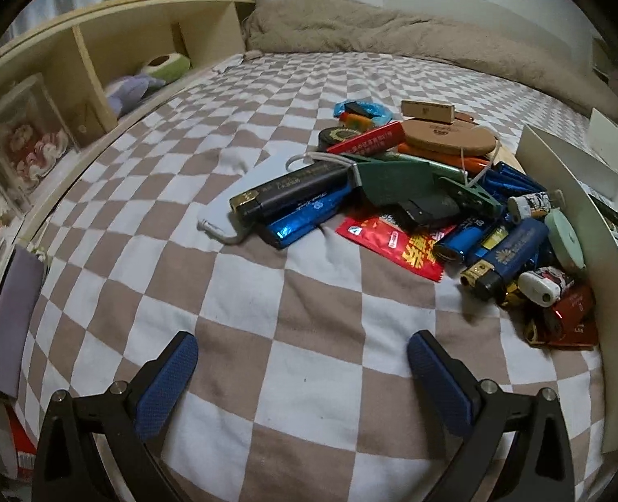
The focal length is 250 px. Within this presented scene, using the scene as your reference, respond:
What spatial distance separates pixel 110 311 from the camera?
0.370 feet

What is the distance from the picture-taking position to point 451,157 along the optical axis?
0.15 meters

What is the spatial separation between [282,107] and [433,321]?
0.32 meters

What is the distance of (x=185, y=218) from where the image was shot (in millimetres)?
160

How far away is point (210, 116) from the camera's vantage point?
0.30 m

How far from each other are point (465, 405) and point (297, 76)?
1.843ft

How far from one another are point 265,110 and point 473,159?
26.0cm

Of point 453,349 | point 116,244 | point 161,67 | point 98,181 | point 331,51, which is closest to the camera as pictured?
point 453,349

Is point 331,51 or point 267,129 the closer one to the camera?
point 267,129

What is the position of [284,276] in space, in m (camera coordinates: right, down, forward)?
(-0.013, 0.013, 0.127)

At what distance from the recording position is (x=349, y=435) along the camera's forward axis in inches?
2.98

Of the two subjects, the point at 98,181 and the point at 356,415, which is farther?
the point at 98,181

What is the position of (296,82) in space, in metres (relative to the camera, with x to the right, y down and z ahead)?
(-0.020, -0.325, 0.400)

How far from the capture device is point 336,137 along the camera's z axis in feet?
0.59

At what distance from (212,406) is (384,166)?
6.00 inches

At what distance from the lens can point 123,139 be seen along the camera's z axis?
0.29 m

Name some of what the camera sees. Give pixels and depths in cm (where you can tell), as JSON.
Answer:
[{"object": "blue lighter", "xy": [304, 219], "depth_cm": 13.8}, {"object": "white cardboard wall", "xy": [569, 211]}, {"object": "checkered sheet", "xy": [304, 301], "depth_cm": 11.7}, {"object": "red packet", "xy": [393, 244], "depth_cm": 13.2}, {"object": "round cork disc", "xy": [446, 136], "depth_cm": 16.3}, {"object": "beige blanket", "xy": [385, 28]}]

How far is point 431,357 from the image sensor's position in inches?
3.19
